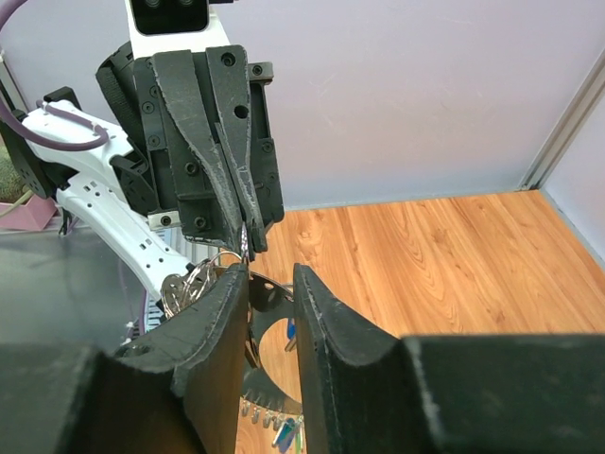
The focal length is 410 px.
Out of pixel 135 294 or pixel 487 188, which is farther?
pixel 487 188

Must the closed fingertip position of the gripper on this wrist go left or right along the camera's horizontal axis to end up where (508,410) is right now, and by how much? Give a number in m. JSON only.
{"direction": "right", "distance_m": 0.032}

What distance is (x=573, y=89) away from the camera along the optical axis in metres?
0.809

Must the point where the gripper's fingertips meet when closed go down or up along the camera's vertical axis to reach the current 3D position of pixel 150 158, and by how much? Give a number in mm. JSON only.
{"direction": "up", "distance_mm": 56}

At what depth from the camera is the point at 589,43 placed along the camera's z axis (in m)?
0.740

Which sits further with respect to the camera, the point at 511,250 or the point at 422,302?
the point at 511,250

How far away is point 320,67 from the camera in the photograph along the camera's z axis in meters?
0.683

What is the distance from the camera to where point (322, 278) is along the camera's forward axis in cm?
73.8

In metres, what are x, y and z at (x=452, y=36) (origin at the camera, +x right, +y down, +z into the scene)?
(0.247, -0.316, 0.685)

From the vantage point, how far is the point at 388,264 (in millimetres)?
767

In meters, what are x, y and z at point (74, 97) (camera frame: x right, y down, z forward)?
(-0.284, -0.161, 0.482)

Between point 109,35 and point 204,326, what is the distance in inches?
25.36

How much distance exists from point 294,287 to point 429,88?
0.710 m

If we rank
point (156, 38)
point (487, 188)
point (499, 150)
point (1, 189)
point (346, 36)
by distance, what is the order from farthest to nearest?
point (487, 188) → point (499, 150) → point (1, 189) → point (346, 36) → point (156, 38)

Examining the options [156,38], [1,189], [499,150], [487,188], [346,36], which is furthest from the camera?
[487,188]

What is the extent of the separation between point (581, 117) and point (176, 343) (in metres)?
0.978

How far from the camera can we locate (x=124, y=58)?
0.272 metres

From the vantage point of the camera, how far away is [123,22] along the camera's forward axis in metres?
0.574

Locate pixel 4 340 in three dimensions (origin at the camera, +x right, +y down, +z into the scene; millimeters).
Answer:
(-477, 183, 612)

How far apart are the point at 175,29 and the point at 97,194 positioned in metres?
0.351

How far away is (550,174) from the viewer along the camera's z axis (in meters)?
0.934

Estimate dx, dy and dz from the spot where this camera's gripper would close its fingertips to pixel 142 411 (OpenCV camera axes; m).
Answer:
(-0.002, 0.004, -0.103)

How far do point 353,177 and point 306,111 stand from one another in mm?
200

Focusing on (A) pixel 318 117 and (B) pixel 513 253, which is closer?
(A) pixel 318 117

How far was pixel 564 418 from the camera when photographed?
0.104 ft

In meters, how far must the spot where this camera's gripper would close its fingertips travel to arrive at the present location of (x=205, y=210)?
0.086

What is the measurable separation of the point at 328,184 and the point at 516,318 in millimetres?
428
